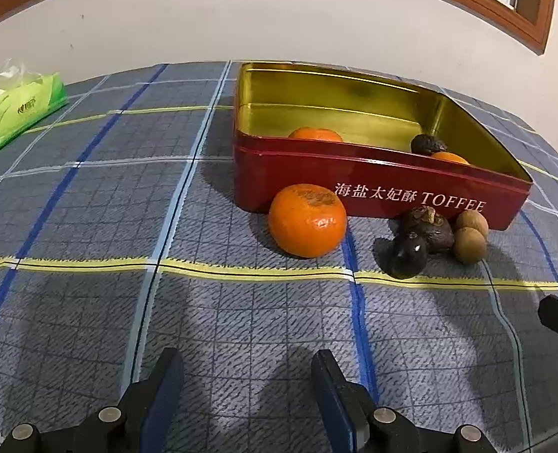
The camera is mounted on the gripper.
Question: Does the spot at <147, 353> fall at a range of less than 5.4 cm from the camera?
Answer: no

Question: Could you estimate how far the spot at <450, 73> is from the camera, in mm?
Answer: Looks like 630 mm.

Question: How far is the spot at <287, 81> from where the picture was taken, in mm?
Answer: Close to 298 mm.

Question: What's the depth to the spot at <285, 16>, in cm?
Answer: Roughly 53.4 cm from the viewpoint.

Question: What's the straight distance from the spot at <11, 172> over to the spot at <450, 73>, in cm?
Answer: approx 88.3 cm

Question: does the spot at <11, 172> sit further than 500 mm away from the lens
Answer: no

